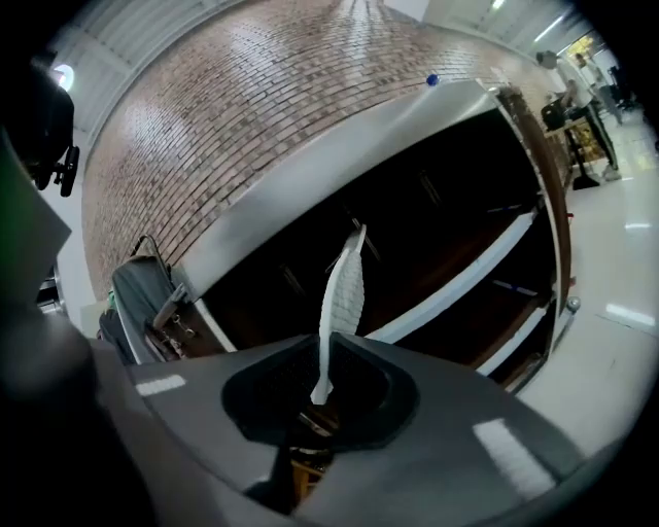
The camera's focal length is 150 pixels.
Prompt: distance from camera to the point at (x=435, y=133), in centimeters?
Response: 18.2 cm

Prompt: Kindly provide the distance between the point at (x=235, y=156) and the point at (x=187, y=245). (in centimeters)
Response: 56.0 cm

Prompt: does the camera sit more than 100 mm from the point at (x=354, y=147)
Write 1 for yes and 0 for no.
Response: 1

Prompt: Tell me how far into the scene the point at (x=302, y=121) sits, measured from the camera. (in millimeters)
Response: 635 mm

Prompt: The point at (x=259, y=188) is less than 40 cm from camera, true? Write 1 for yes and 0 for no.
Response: 1

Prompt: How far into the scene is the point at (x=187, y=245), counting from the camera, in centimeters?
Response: 70.8 cm

